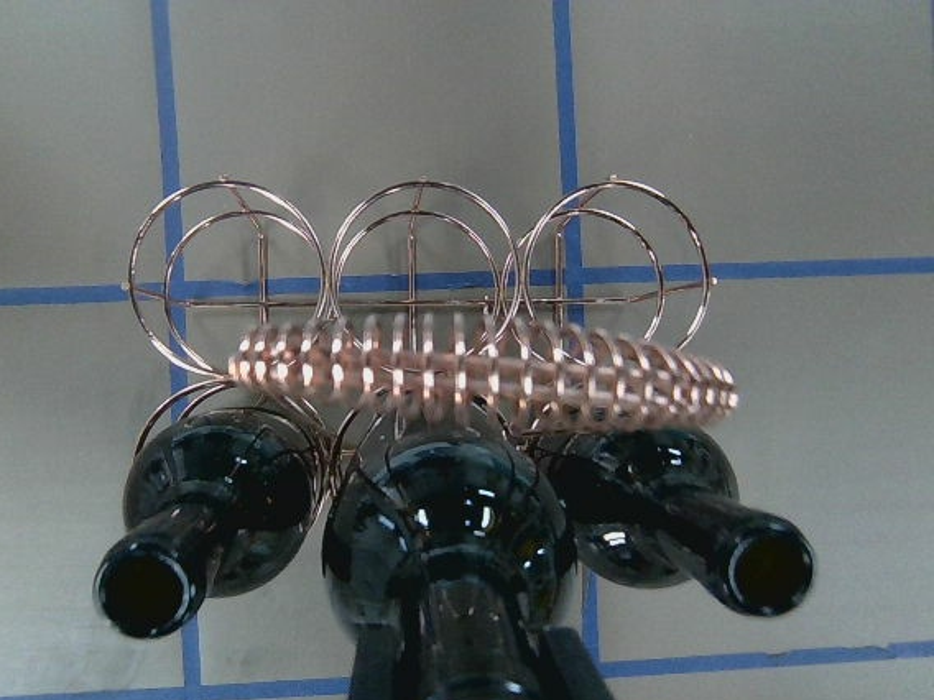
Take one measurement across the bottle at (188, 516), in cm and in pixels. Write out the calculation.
Real span ≈ 6.8 cm
Endpoints: (124, 496), (297, 551)
Span in pixels = √((297 − 124)² + (551 − 496)²) = 182 px
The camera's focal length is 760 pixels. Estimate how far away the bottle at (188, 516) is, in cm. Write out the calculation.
Depth = focal length × real span ÷ span in pixels = 760 × 6.8 ÷ 182 = 28.4 cm
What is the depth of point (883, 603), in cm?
46.7
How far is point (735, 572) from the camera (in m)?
0.209
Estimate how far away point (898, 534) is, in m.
0.467
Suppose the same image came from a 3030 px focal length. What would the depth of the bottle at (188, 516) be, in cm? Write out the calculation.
Depth = focal length × real span ÷ span in pixels = 3030 × 6.8 ÷ 182 = 113.2 cm
